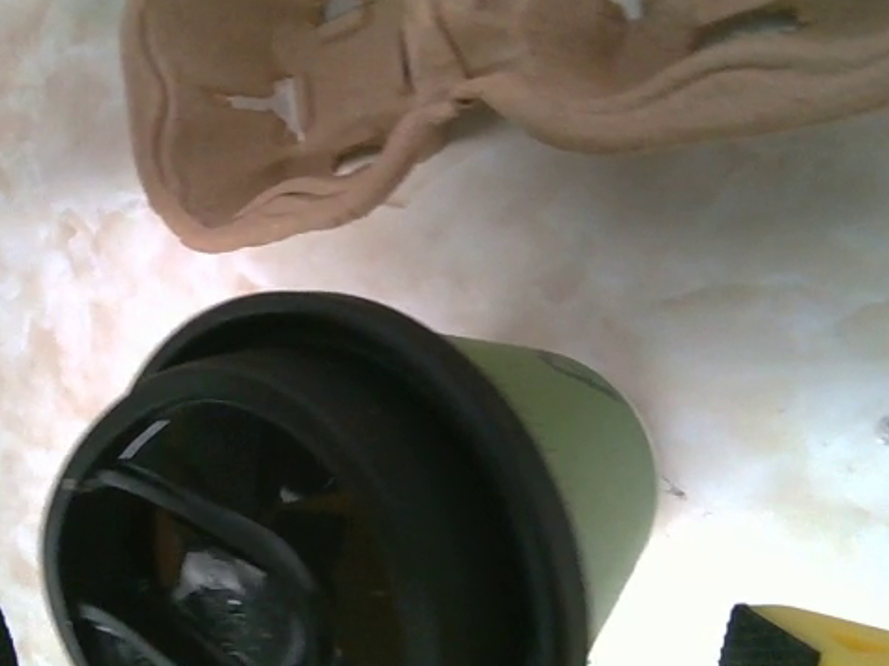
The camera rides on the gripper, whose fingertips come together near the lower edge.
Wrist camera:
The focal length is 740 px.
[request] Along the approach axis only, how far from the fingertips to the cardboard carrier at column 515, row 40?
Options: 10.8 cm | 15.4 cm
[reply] 10.8 cm
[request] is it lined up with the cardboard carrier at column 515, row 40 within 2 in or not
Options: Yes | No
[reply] No
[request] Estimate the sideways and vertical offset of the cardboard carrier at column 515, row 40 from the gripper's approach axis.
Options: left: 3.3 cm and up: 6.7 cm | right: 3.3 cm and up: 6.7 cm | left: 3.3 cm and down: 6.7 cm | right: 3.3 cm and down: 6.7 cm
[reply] right: 3.3 cm and up: 6.7 cm
